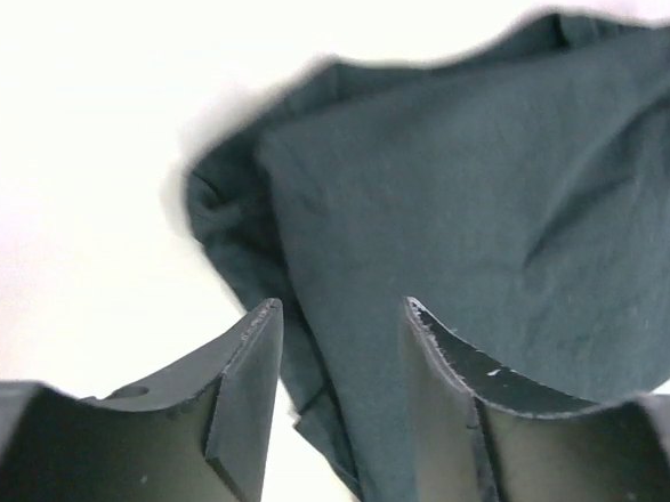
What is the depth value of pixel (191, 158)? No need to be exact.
192 mm
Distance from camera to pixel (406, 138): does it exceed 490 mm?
no
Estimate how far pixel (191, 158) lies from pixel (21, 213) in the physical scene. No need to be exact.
69 mm
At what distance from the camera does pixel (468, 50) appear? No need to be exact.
234 mm
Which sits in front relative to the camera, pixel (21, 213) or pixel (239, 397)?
pixel (239, 397)
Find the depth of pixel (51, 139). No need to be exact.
174 mm
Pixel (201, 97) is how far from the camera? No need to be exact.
191 mm
